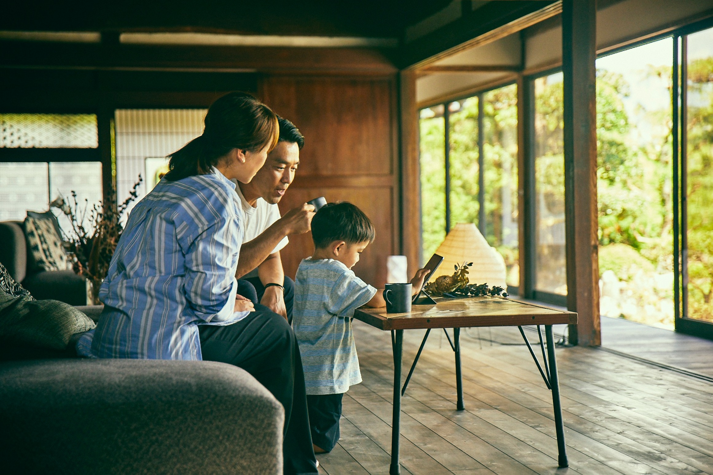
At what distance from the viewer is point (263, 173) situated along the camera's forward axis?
7.93 feet

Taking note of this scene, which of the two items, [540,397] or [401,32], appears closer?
[540,397]

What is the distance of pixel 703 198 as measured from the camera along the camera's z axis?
14.1ft

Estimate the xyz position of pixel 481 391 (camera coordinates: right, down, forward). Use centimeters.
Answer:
(57, 70, 301)

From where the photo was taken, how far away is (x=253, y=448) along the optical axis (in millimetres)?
1132

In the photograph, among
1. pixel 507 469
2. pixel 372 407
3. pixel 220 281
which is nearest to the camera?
pixel 220 281

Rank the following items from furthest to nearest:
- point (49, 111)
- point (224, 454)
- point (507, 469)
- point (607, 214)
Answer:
point (49, 111) > point (607, 214) > point (507, 469) > point (224, 454)

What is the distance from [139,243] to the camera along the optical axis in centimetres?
142

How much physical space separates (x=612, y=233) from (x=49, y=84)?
530 centimetres

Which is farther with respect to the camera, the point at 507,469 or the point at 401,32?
the point at 401,32

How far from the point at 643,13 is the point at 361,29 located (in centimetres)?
242

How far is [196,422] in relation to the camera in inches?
43.8

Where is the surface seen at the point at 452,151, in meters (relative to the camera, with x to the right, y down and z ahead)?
(1.11, -1.00, 7.66)

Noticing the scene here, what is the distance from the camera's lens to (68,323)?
5.21 feet

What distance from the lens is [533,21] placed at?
4262 millimetres

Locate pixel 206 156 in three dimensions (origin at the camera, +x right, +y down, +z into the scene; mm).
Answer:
(-374, -201, 1646)

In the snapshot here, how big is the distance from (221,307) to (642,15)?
429cm

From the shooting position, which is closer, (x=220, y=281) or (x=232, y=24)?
(x=220, y=281)

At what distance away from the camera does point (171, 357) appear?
4.59 ft

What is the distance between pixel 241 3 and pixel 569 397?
4.37m

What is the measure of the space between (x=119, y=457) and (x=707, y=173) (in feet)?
13.8

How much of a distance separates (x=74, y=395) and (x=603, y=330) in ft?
13.6

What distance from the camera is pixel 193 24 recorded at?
5.64 m
